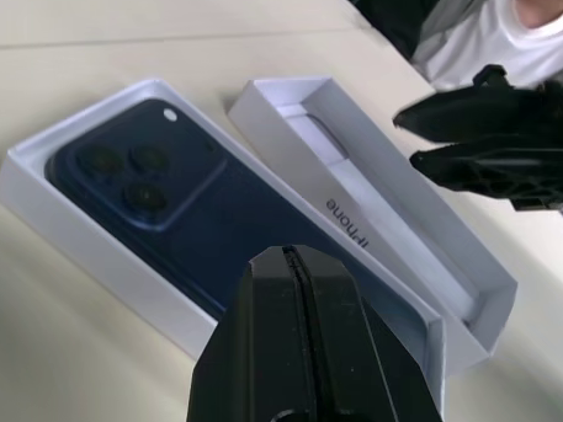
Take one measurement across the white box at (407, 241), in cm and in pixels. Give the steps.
Actual size ≈ 19.3 cm
Endpoints: (267, 80), (494, 342)
Size in pixels = sqrt((494 - 267)^2 + (342 - 80)^2) = 347 px
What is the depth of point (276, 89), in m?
0.294
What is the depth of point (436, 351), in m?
0.211
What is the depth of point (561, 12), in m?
0.865
